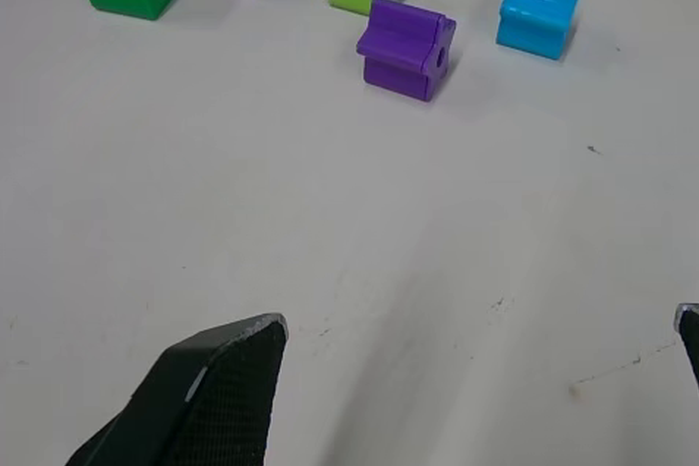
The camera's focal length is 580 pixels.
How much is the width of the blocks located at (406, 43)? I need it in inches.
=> 1.5 inches
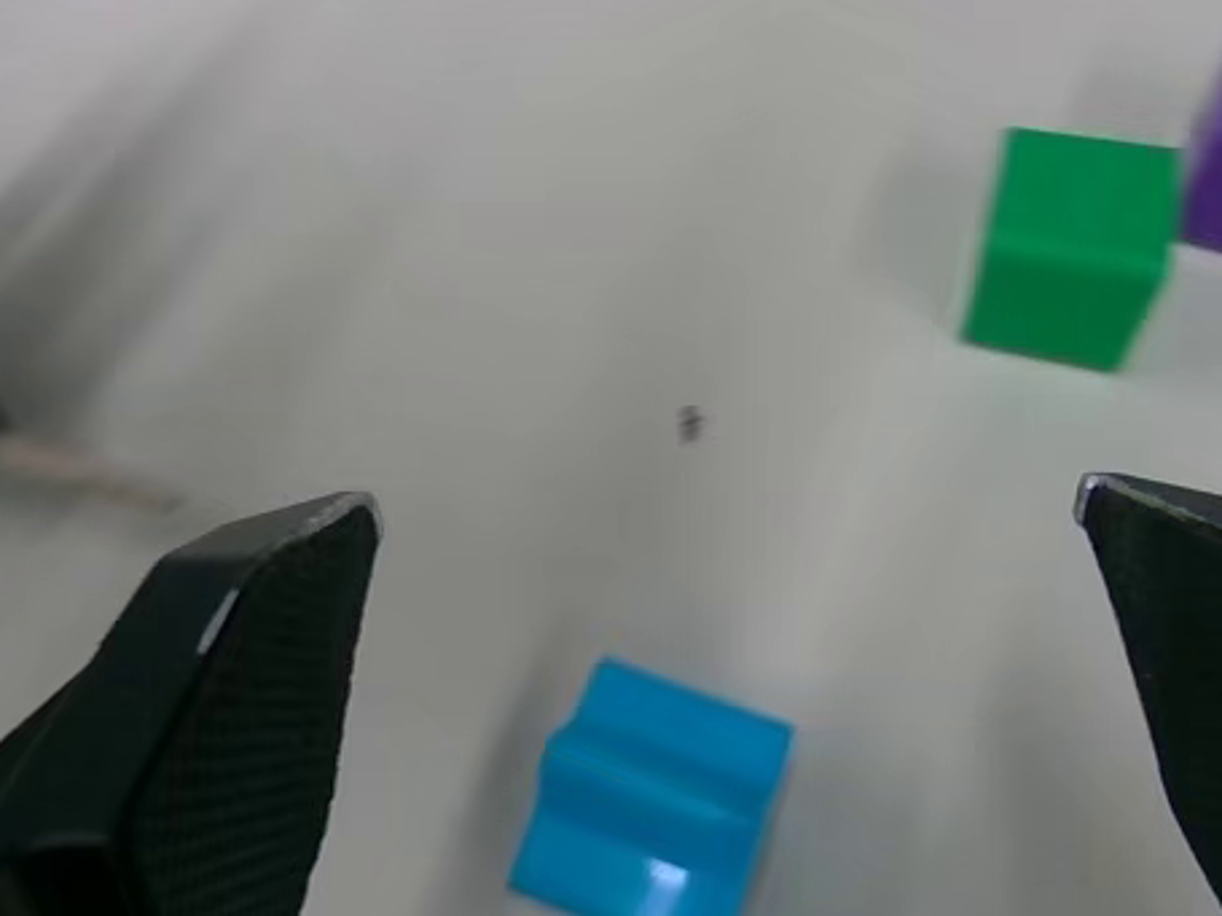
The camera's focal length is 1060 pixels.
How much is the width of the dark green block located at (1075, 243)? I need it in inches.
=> 1.2 inches
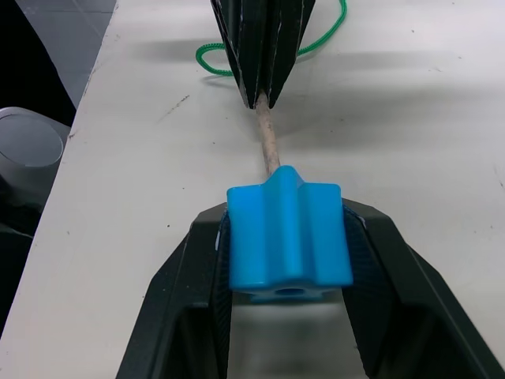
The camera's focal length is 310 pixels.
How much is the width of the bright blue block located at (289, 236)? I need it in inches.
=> 1.2 inches
